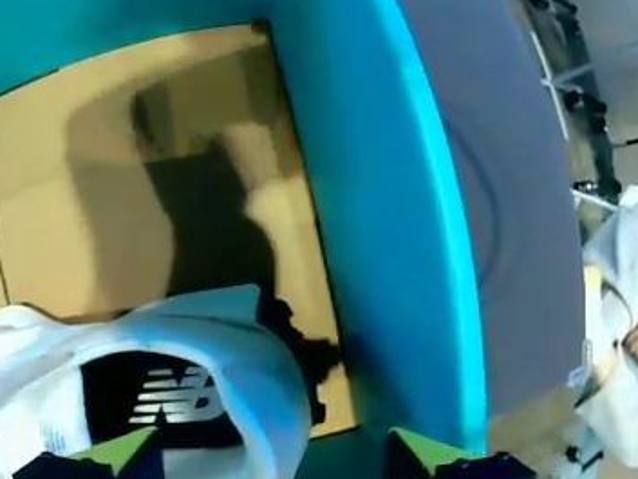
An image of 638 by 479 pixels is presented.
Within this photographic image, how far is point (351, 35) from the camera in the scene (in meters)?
0.12

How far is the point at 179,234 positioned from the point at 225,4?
148 mm

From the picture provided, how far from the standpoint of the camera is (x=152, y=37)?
213mm

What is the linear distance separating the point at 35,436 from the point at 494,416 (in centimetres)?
31.5

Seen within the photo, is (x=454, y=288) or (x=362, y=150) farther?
(x=362, y=150)

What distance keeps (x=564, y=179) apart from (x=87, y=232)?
377mm

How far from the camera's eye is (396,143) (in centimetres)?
11.6

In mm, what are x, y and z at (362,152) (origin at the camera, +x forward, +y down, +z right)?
(142, -33, 17)

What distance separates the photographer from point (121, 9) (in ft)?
0.57

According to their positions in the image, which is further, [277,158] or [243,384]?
[277,158]

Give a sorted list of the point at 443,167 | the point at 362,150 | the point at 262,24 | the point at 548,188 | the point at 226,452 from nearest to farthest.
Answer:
1. the point at 443,167
2. the point at 362,150
3. the point at 226,452
4. the point at 262,24
5. the point at 548,188

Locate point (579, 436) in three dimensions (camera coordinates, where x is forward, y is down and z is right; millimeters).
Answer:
(1286, 836, 1237)

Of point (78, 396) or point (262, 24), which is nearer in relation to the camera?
point (78, 396)

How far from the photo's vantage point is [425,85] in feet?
0.34

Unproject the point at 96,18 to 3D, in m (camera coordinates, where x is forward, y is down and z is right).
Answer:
(0.171, -0.136, -0.124)

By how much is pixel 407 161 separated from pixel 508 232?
0.20 meters

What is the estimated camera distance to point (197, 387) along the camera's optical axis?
6.81 inches

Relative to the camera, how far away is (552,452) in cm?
124.4

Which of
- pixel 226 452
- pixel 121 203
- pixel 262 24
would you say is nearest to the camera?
pixel 226 452

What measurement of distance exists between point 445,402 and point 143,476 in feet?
0.31

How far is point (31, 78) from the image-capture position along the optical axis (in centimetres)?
19.4

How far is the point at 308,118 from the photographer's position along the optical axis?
7.99 inches

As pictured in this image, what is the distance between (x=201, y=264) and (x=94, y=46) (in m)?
0.16
